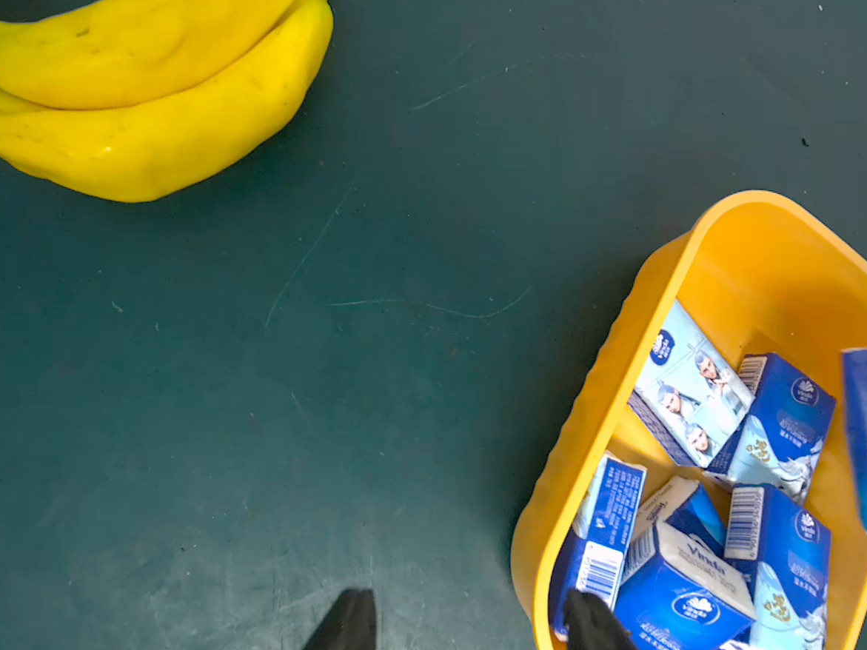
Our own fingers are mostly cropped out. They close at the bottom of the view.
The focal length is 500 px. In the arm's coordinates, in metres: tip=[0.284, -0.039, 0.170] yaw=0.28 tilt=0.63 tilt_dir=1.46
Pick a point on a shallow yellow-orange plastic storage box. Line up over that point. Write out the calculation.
Shallow yellow-orange plastic storage box: at (772, 285)
Going straight down, the gripper lands at: (387, 489)
Offset right in the image ≈ 0.224 m
Offset up in the image ≈ 0.103 m
Image right, in the arm's axes = (cos(yaw), sin(yaw)) = (cos(0.28), sin(0.28)) = (0.961, 0.276)
Image up, in the arm's axes = (-sin(yaw), cos(yaw)) = (-0.276, 0.961)
Move = offset right · image right + offset up · image up = 0.224 · (0.961, 0.276) + 0.103 · (-0.276, 0.961) = (0.187, 0.161) m
Goal = tip + move = (0.284, -0.039) + (0.187, 0.161) = (0.471, 0.122) m
Distance to move = √(0.187² + 0.161²) = 0.247 m
Lined up to begin with (within 0.02 m)? 0.247 ≥ 0.02, so no
